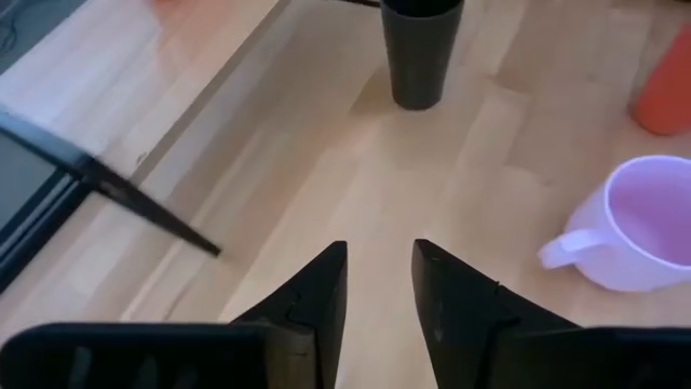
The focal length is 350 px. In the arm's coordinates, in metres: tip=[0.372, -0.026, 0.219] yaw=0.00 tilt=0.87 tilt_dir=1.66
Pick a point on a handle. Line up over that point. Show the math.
Handle: pixel (559, 252)
Where the gripper would land: (389, 346)
Error right in the image ≈ 0.133 m
Error up in the image ≈ 0.056 m
Image right, in the arm's axes = (cos(yaw), sin(yaw)) = (cos(0.00), sin(0.00)) = (1.000, 0.000)
Image up, in the arm's axes = (-sin(yaw), cos(yaw)) = (0.000, 1.000)
Move = error right × image right + error up × image up = 0.133 × (1.000, 0.000) + 0.056 × (0.000, 1.000) = (0.133, 0.056) m
New position = tip + move = (0.372, -0.026) + (0.133, 0.056) = (0.505, 0.030) m
Distance to move = √(0.133² + 0.056²) = 0.144 m
Lined up before moving (within 0.02 m)? 0.144 ≥ 0.02, so no
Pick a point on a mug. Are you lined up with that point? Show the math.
Mug: pixel (624, 241)
Where the gripper would land: (389, 346)
Error right in the image ≈ 0.164 m
Error up in the image ≈ 0.052 m
Image right, in the arm's axes = (cos(yaw), sin(yaw)) = (cos(0.00), sin(0.00)) = (1.000, 0.000)
Image up, in the arm's axes = (-sin(yaw), cos(yaw)) = (0.000, 1.000)
Move = error right × image right + error up × image up = 0.164 × (1.000, 0.000) + 0.052 × (0.000, 1.000) = (0.164, 0.052) m
New position = tip + move = (0.372, -0.026) + (0.164, 0.052) = (0.536, 0.026) m
Distance to move = √(0.164² + 0.052²) = 0.172 m
Lined up (within 0.02 m)? 0.172 ≥ 0.02, so no
